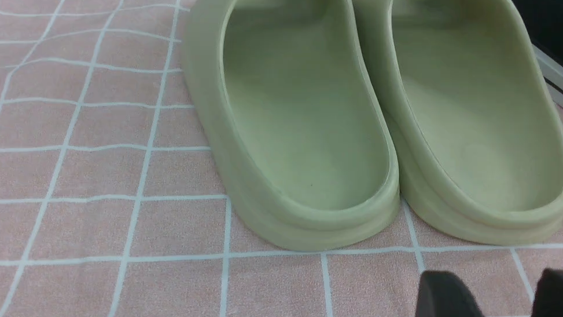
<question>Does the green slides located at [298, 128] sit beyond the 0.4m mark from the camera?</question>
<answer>no</answer>
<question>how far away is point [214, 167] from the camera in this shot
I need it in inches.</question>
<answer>Point [214, 167] lies at roughly 11.8in from the camera.</answer>
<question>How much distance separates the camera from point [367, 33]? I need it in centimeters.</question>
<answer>The distance between the lens and point [367, 33] is 31.1cm.</answer>
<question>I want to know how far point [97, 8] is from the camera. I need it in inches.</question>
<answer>Point [97, 8] appears at a camera distance of 16.8in.</answer>
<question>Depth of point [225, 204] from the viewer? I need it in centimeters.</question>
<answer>Point [225, 204] is at a depth of 27.9cm.</answer>
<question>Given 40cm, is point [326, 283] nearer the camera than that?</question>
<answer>yes</answer>
